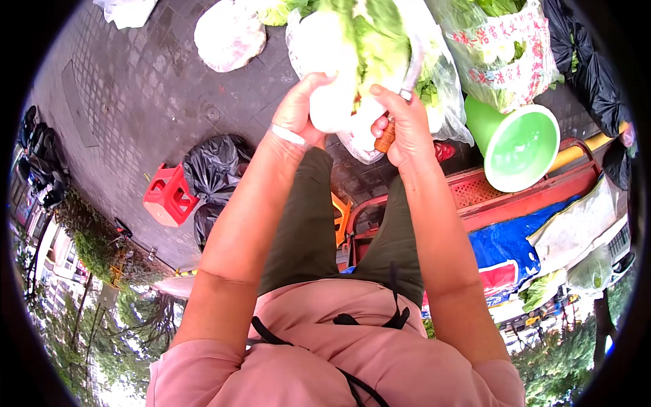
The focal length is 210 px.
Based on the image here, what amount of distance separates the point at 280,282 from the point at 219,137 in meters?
0.78

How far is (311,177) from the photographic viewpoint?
510mm

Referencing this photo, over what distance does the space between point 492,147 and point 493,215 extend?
1.038ft

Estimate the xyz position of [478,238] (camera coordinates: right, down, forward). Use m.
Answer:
(0.558, 0.122, 0.610)

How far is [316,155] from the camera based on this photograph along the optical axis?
570mm

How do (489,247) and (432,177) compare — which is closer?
(432,177)

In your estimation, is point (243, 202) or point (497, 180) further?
point (497, 180)

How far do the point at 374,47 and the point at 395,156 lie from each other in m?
0.15

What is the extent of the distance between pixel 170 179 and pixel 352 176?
1016 mm

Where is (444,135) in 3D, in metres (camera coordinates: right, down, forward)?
(0.370, -0.222, 0.556)

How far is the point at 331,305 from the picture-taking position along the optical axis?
30.1 cm

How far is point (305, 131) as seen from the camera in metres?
0.26

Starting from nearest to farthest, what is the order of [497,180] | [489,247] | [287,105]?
[287,105], [497,180], [489,247]

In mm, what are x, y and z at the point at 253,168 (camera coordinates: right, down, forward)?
(-90, -46, 244)

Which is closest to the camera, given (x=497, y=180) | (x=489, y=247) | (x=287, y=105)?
(x=287, y=105)

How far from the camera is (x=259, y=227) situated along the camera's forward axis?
233 millimetres

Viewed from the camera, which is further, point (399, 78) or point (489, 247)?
point (489, 247)

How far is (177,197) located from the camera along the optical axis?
118.0 cm

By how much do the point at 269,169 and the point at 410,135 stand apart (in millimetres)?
175

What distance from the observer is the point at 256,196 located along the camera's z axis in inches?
9.26

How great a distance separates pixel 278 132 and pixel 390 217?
399 mm

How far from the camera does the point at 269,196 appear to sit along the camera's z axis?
9.45 inches

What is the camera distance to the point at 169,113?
2.485ft
